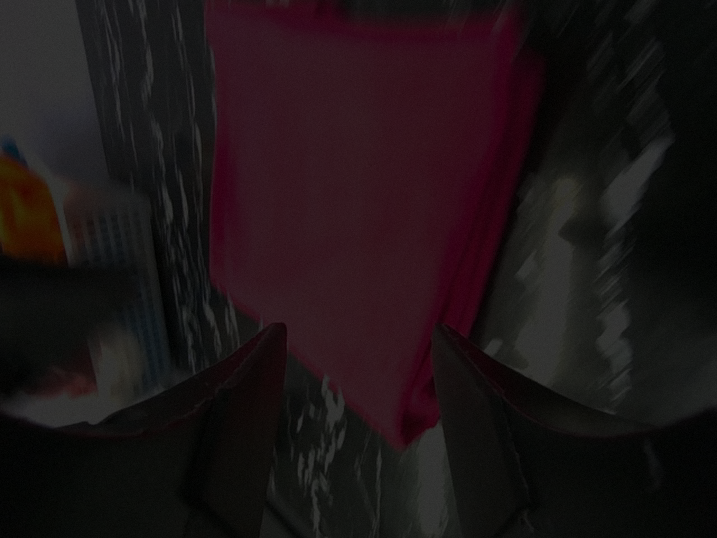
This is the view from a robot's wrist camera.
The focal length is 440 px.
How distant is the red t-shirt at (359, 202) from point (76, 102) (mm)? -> 662 millimeters
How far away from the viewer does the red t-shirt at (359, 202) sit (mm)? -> 225 millimeters
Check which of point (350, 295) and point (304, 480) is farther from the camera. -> point (304, 480)
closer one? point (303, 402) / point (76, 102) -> point (303, 402)
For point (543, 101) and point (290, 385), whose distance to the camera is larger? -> point (290, 385)
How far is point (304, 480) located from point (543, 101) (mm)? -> 382 millimeters
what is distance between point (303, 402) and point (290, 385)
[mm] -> 21 millimeters
